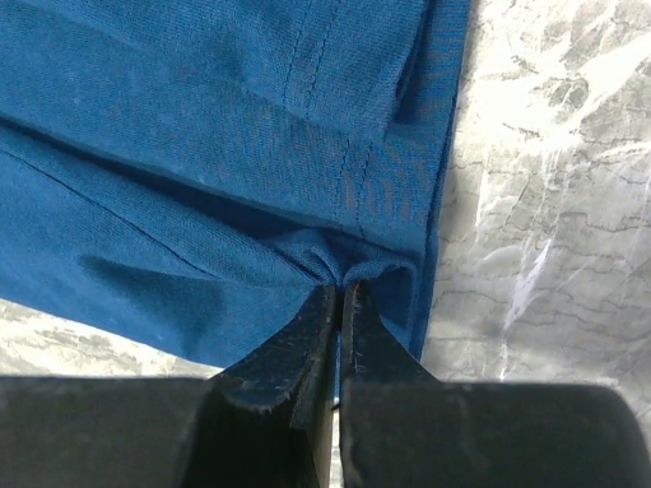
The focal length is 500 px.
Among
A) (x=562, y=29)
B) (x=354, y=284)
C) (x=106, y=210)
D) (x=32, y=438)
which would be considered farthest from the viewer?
(x=106, y=210)

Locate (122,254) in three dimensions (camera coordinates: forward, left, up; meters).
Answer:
(0.171, 0.067, -0.003)

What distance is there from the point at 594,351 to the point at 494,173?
0.062 meters

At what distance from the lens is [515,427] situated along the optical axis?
0.031 m

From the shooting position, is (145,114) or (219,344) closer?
(145,114)

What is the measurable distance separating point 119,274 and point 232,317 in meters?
0.042

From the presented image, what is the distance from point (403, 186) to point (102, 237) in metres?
0.102

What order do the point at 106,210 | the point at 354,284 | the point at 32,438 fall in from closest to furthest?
1. the point at 32,438
2. the point at 354,284
3. the point at 106,210

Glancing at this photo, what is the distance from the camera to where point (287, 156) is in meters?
0.143

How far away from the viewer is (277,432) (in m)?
0.049

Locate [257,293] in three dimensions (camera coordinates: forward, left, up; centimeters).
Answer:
(16.8, 2.2, -1.6)

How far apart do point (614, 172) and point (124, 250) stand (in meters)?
0.148

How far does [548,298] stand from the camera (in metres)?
0.140

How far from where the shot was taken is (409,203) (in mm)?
136

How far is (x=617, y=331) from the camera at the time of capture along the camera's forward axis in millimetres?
138

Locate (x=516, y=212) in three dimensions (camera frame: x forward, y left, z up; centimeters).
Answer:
(13.1, -5.1, 0.9)

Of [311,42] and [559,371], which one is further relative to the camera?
[559,371]

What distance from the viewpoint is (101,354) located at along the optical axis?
0.703ft

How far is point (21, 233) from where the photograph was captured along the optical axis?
18.3 centimetres

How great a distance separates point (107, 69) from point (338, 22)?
0.246 feet

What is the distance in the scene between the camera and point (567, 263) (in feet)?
0.437

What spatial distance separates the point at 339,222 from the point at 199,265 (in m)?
0.048

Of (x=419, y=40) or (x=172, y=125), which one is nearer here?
(x=419, y=40)
